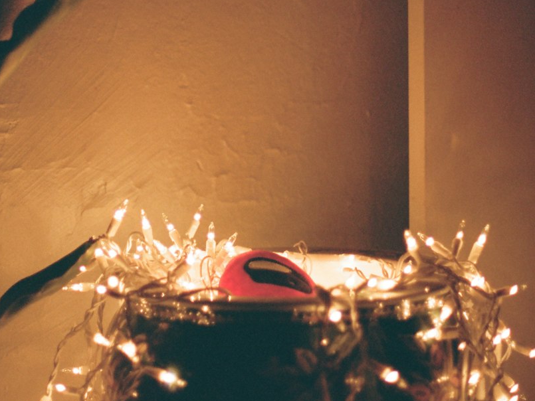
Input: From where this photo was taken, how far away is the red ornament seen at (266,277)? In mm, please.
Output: 882 millimetres or so.
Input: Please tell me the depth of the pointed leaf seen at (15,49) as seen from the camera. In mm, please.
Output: About 861 millimetres from the camera.
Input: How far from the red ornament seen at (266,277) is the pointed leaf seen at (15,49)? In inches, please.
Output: Best guess: 10.4 inches.
